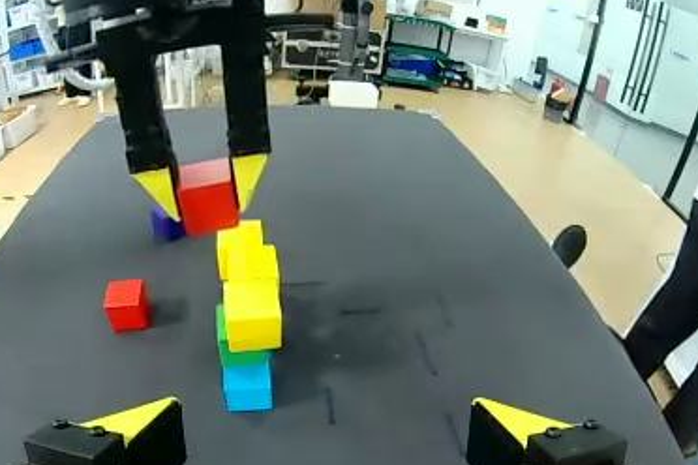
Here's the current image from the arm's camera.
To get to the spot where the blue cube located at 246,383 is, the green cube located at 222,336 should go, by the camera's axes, 0.012 m right, 0.032 m down and 0.010 m forward.
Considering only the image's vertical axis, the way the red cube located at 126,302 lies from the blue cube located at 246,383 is up.
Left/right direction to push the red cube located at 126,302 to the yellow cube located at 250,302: right.
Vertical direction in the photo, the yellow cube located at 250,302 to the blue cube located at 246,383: down.
